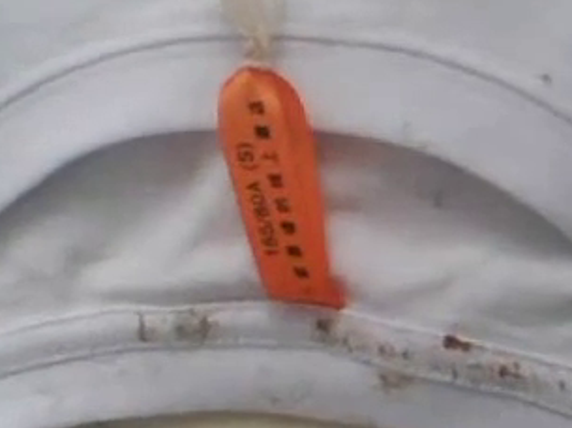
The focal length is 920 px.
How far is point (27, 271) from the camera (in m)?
0.210
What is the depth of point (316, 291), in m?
0.191
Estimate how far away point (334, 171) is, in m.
0.188
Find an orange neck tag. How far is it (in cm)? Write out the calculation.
Position in the image: (265, 136)
Opposite edges: (245, 66), (315, 304)
Size in pixels = sqrt((315 - 245)^2 + (304 - 66)^2) = 248 px
Actual size: about 5.1 cm
Distance = focal length * actual size / size in pixels = 920 * 5.1 / 248 = 18.9 cm
